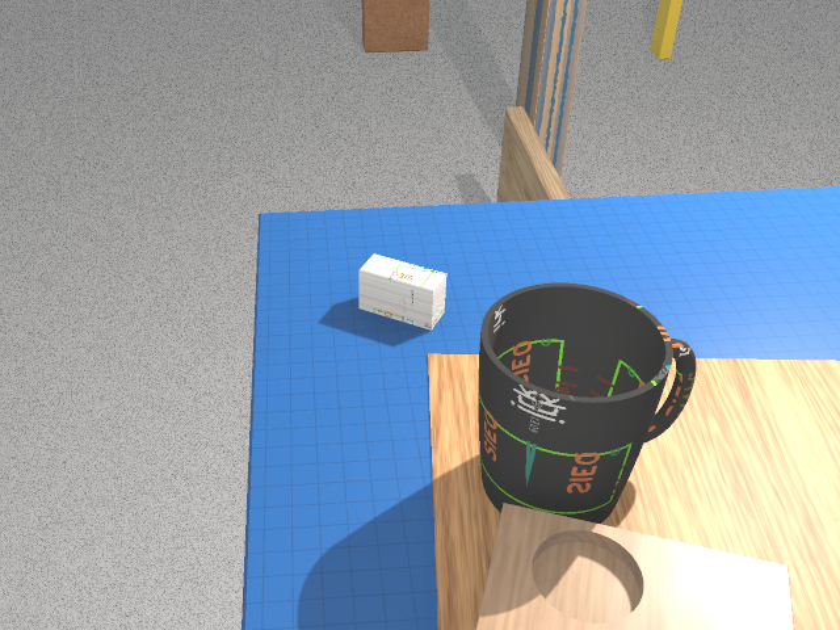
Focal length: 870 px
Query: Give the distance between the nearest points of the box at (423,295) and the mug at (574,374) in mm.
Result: 105
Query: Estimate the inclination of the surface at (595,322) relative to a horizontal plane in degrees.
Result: 87
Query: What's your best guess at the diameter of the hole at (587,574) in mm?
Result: 50
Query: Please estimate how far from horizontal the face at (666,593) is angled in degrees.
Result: 0
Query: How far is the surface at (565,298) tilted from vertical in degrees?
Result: 1
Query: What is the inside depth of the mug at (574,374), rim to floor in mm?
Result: 97
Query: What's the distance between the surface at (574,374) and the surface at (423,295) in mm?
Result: 130
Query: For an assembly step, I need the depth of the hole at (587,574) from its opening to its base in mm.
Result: 9
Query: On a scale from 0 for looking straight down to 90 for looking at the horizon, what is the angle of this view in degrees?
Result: 52
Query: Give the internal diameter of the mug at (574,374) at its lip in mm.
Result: 84
